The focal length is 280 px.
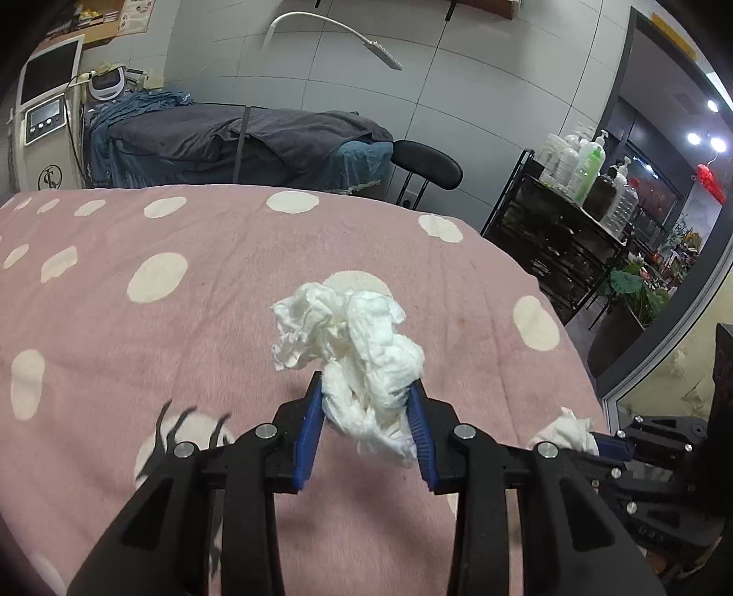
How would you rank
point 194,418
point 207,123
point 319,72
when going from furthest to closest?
point 319,72, point 207,123, point 194,418

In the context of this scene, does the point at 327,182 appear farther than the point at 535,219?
Yes

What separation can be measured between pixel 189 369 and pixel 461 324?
0.23 m

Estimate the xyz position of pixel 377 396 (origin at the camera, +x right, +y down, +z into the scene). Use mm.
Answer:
(4, 32, 101)

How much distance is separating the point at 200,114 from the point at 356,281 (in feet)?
4.30

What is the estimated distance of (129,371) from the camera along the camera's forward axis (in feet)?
0.48

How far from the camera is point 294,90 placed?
1.10m

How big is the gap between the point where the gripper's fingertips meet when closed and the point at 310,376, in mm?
69

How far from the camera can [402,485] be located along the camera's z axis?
15.3 cm

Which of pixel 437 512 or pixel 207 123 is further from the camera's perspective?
pixel 207 123

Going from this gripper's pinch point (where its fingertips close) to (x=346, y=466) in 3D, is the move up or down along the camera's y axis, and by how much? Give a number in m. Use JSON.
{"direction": "down", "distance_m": 0.059}

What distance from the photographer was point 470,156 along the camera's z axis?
1.00m

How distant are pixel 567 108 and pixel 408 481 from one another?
1288 mm

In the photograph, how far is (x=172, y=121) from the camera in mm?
806

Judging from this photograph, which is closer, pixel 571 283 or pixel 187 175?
pixel 571 283

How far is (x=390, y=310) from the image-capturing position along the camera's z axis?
12.5cm

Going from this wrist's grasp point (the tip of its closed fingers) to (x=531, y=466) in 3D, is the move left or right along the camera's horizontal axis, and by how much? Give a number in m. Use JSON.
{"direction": "right", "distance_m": 0.047}

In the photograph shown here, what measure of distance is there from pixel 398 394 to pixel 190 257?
250mm

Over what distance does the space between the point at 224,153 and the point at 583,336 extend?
275.2 cm

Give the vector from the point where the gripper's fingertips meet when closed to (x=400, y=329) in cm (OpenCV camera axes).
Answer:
(2.8, -1.7, 10.9)

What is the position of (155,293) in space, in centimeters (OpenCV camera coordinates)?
(-19.3, -1.4, 20.2)

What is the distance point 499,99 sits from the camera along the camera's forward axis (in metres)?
0.80

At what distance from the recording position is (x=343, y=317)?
4.95 inches

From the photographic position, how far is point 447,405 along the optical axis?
0.306ft

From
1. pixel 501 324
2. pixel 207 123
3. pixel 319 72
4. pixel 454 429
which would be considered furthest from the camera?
pixel 319 72

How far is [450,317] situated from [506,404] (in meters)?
0.10

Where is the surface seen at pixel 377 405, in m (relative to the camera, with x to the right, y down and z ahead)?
(0.004, 0.036, 0.101)
